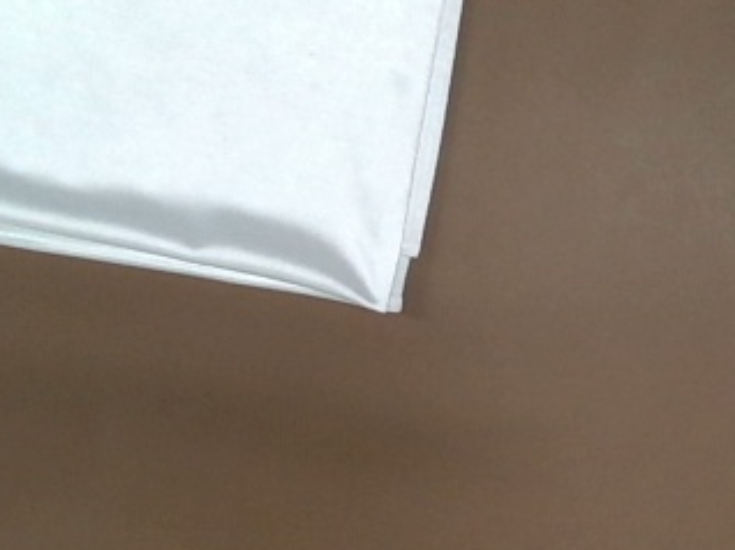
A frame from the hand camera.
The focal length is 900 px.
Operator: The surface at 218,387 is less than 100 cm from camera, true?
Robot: yes
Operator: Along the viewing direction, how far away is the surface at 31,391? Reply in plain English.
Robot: Roughly 64.5 cm from the viewpoint.
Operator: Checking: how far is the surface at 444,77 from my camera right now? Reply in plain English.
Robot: Somewhere near 58.5 cm.
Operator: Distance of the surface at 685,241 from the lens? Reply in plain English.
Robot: Its depth is about 56.7 cm.
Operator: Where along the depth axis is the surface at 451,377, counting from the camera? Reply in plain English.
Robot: Close to 59.7 cm.
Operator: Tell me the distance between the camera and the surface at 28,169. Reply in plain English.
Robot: About 62.8 cm from the camera.
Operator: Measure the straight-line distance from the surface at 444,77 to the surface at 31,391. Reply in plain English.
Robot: roughly 35.2 cm
